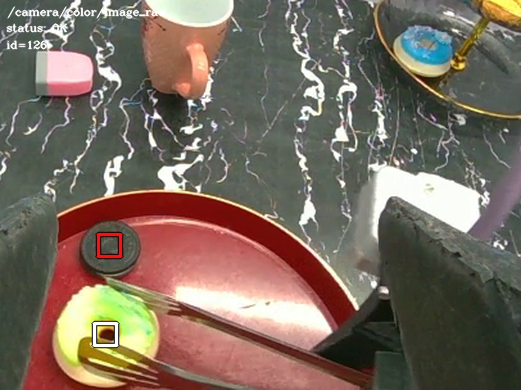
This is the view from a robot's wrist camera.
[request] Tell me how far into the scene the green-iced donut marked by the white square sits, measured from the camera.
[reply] 37.9 centimeters
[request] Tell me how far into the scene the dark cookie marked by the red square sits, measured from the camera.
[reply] 42.4 centimeters
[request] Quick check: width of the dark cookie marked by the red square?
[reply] 4.5 centimeters
